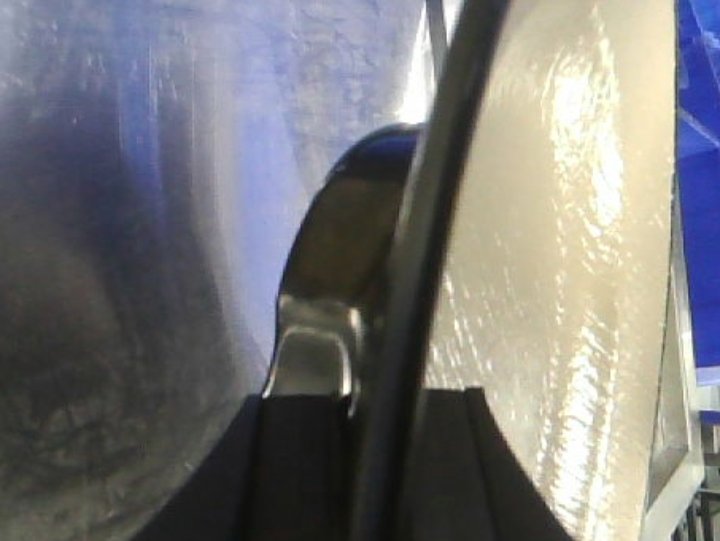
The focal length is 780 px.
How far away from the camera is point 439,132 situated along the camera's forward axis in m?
0.09

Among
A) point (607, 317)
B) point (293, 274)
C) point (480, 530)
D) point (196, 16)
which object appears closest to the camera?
point (480, 530)

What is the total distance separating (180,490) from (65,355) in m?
0.14

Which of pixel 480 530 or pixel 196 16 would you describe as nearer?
pixel 480 530

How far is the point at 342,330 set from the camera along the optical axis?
4.49 inches

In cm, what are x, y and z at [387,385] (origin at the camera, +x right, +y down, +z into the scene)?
(0.3, 1.3, 8.6)

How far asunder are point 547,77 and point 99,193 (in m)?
0.14

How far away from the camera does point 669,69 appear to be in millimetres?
203

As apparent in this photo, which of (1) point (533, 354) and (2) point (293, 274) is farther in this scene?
(1) point (533, 354)

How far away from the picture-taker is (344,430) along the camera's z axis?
9.8 centimetres

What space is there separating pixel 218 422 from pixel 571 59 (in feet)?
0.55

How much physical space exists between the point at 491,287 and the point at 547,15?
5.4cm

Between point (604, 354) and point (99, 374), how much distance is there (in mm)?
145

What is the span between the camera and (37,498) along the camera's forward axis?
0.714ft

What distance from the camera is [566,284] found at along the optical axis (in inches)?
7.95

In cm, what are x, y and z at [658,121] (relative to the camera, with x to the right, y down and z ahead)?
(7.9, -3.9, 21.0)

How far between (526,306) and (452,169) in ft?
0.34

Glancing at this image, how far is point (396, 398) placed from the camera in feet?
0.28

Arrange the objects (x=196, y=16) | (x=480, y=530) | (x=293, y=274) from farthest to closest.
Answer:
(x=196, y=16)
(x=293, y=274)
(x=480, y=530)

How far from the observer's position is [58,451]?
0.22 metres

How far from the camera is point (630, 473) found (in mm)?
234

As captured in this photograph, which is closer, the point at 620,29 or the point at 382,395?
the point at 382,395

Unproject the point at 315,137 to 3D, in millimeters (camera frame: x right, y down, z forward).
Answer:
(-18, -54, 317)
